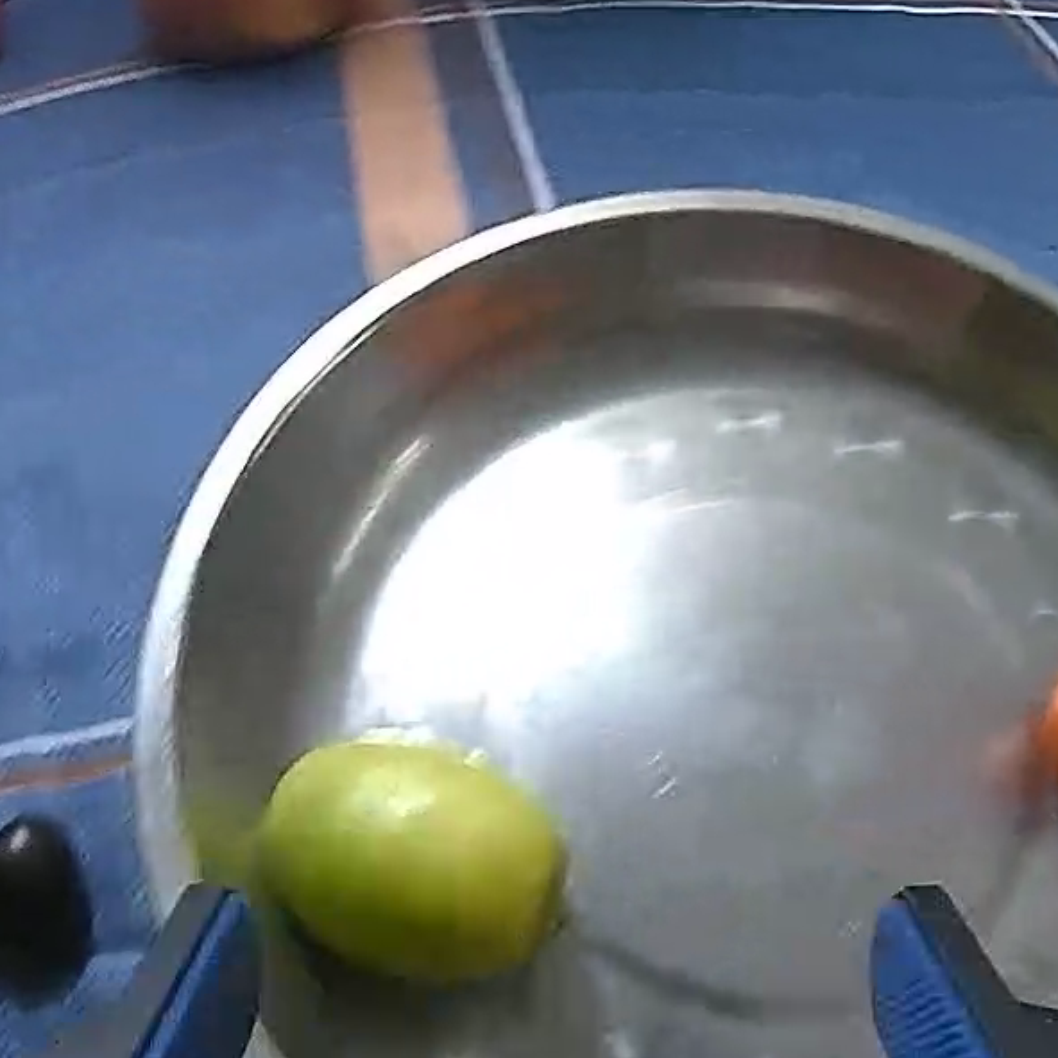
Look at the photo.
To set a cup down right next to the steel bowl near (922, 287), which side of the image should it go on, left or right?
right
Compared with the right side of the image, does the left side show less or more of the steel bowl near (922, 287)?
less
